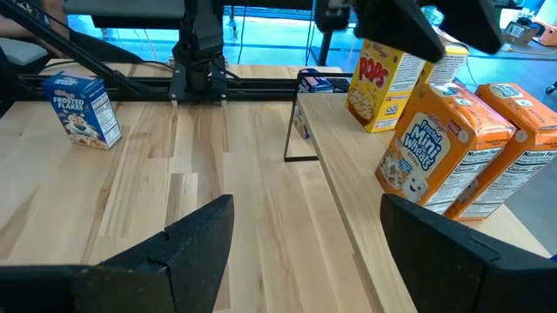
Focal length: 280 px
(1) At what distance from the camera does the yellow box at <387, 70> appear?
Solution: 332 mm
(2) does the tool need to go right to center on the yellow box at <387, 70>
(Y/N)
Solution: Y
(3) For the orange box at <531, 149>, what's the left/right correction for the gripper?
Solution: Right 183 mm
(4) In the wrist camera's image, what's the vertical gap between the yellow box at <387, 70> and the gripper's pointing direction?
Solution: Up 34 mm
(5) The orange box at <531, 149> is how far from the camera?
Solution: 218 mm
